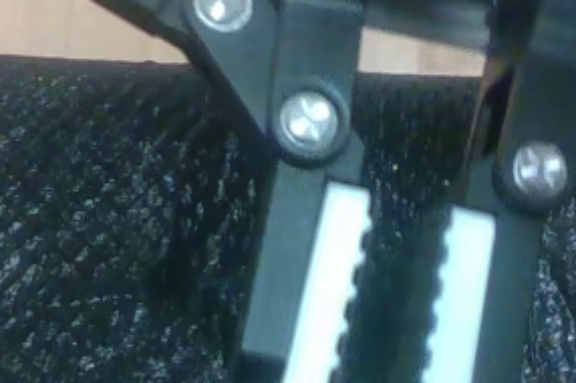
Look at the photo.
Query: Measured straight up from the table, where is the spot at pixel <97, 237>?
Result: 0 mm
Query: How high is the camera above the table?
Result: 425 mm
